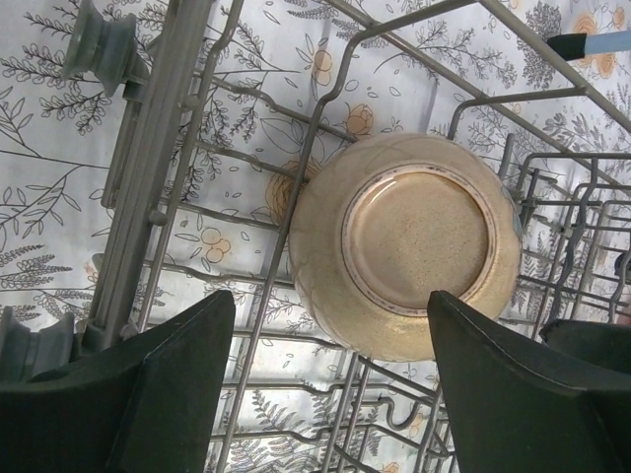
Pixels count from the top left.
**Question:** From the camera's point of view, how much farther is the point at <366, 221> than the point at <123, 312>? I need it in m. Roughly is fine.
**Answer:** About 0.05 m.

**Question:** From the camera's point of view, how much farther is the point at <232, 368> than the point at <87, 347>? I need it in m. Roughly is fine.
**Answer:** About 0.11 m.

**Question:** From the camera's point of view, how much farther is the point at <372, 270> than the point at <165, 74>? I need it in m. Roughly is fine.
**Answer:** About 0.05 m.

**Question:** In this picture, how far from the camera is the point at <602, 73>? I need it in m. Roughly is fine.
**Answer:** About 0.36 m.

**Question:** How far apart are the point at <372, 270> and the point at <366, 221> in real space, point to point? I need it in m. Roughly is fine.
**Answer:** About 0.02 m.

